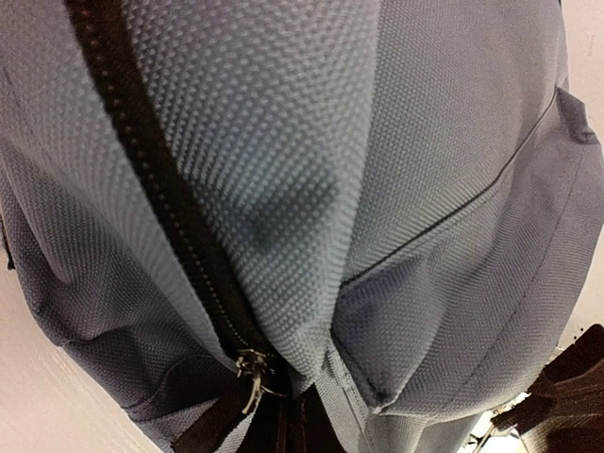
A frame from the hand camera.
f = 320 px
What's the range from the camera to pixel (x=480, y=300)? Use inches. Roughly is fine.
The camera is 4 in from pixel (x=480, y=300).

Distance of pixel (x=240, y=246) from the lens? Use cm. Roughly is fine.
I'd say 6 cm.

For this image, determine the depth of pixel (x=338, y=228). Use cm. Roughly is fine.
It's roughly 6 cm from the lens.

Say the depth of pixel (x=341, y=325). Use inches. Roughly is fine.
It's roughly 3 in from the lens.

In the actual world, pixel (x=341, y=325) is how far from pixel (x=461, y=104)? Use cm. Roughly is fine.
My estimate is 8 cm.

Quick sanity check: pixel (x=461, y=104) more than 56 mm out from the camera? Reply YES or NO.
YES

